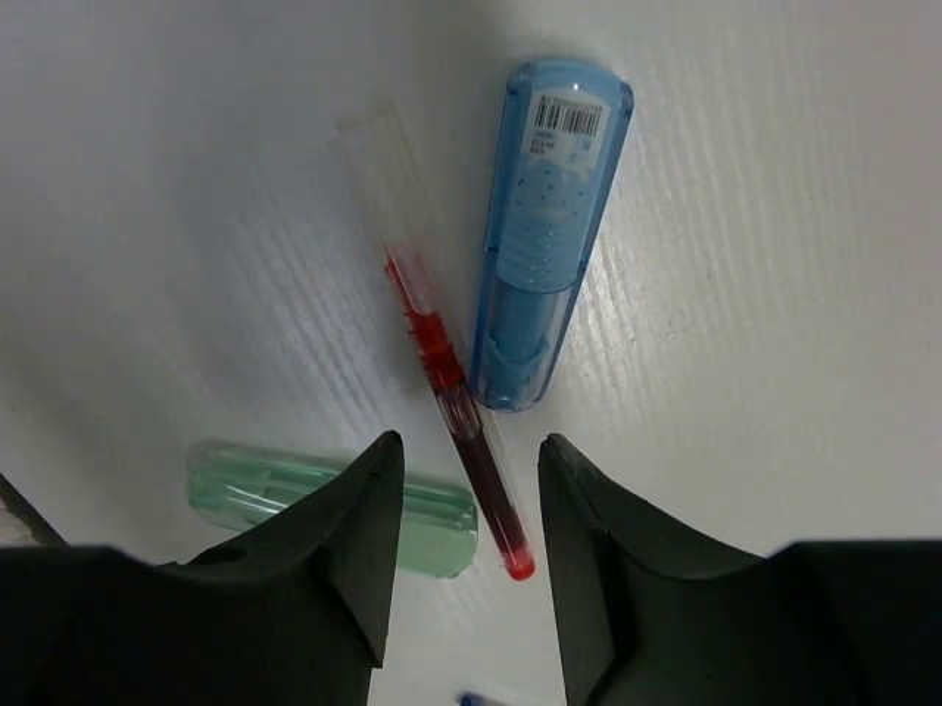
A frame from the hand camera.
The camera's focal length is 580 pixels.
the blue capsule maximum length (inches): 3
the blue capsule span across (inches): 1
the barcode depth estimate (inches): 5
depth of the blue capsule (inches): 5
